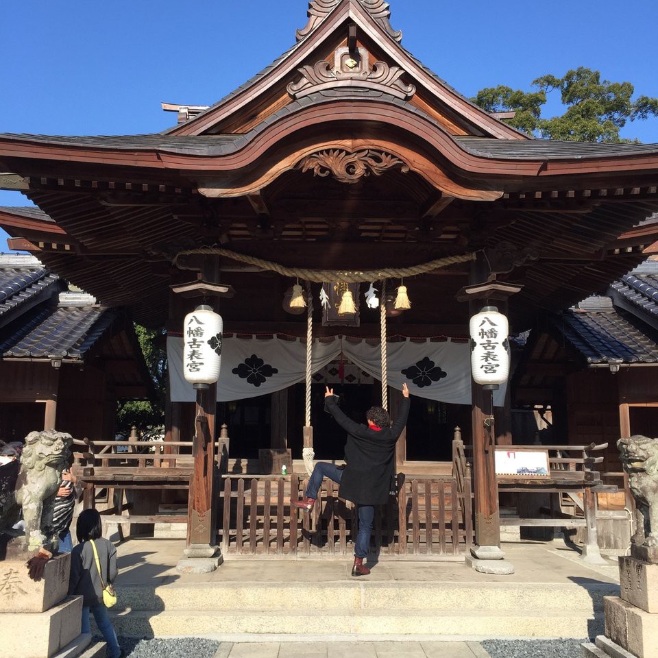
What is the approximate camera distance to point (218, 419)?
41.7ft

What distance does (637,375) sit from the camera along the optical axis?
34.8ft

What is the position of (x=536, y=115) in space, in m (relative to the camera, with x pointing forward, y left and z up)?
(26.25, -9.61, 9.90)

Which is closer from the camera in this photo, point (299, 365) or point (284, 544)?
point (284, 544)

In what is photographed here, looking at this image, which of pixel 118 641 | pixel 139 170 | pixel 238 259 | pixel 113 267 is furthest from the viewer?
pixel 113 267

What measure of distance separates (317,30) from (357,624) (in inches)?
314

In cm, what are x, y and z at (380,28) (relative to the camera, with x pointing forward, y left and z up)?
(856, -77, 455)

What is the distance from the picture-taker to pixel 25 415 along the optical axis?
42.8ft

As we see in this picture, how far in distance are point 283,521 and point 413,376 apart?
12.7 feet

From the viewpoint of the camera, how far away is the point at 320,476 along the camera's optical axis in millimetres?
6457

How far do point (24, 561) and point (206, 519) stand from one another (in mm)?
2795

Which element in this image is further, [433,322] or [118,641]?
[433,322]

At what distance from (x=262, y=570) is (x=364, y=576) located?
1122 millimetres

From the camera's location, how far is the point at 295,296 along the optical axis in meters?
7.47

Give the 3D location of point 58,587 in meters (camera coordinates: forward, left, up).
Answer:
(3.96, 1.89, -1.80)

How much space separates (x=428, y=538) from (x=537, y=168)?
436cm

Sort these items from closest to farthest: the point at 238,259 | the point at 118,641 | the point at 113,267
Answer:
the point at 118,641, the point at 238,259, the point at 113,267

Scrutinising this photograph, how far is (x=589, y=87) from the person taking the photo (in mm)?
26938

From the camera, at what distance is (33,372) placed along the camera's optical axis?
9828 mm

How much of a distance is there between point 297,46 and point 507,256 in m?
4.61

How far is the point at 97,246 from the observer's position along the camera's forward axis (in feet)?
26.0

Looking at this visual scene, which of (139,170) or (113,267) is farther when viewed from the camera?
(113,267)

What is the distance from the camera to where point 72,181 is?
615 cm
